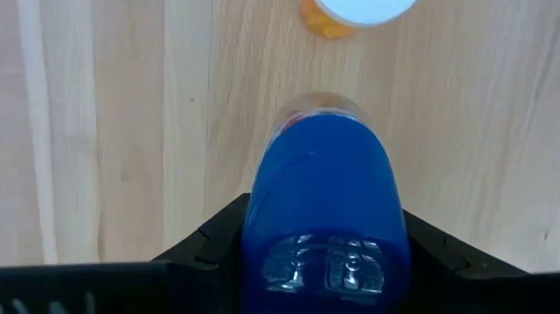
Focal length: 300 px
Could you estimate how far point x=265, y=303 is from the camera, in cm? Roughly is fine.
7 cm
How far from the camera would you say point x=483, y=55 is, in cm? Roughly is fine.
18 cm
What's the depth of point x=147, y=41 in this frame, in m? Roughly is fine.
0.21 m
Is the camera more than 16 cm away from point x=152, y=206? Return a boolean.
True
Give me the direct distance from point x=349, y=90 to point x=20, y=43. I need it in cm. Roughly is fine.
22 cm
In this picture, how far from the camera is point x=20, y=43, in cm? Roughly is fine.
21 cm
